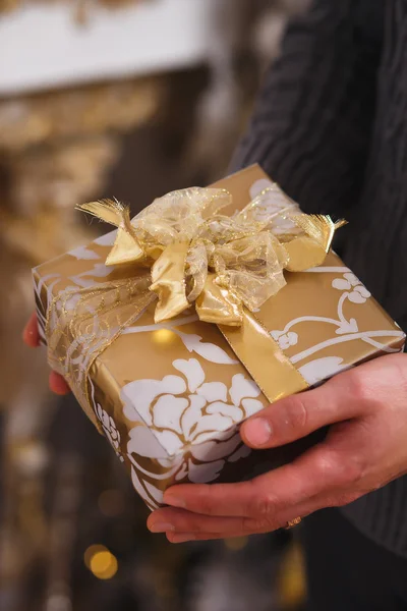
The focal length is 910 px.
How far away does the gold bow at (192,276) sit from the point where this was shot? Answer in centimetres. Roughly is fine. 48cm.
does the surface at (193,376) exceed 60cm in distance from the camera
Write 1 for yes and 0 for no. 0
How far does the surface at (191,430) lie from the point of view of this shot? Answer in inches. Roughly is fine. 17in.
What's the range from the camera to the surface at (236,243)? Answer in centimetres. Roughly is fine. 49cm.
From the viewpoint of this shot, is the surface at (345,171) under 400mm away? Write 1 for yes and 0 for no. 0
